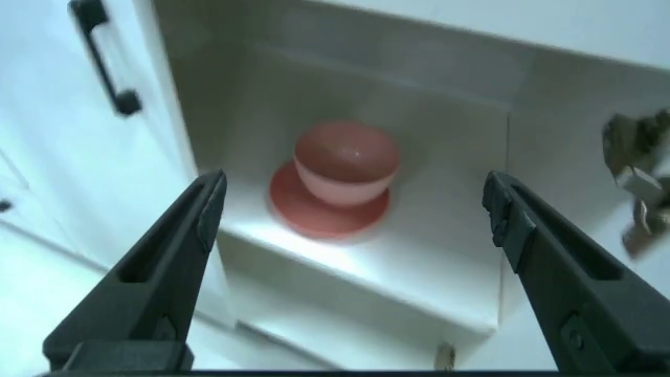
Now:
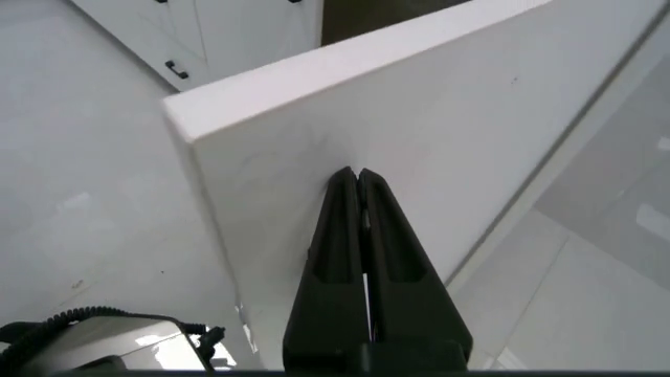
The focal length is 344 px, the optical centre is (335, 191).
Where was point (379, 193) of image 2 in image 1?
moved
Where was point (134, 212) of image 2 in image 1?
out of view
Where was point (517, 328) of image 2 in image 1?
out of view
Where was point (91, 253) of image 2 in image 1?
out of view
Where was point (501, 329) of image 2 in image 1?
out of view
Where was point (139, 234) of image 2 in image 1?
out of view
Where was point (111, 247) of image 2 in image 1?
out of view
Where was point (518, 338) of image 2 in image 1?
out of view
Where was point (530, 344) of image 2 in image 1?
out of view
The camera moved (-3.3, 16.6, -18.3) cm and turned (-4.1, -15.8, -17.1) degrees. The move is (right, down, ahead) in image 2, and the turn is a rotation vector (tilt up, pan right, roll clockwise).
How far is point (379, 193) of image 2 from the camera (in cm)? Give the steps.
Same point in image 1: it moved, so can't triangulate
Depth ≈ 10.9 cm
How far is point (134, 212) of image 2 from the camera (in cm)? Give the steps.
Same point in image 1: out of view, so can't triangulate
Depth ≈ 90.9 cm
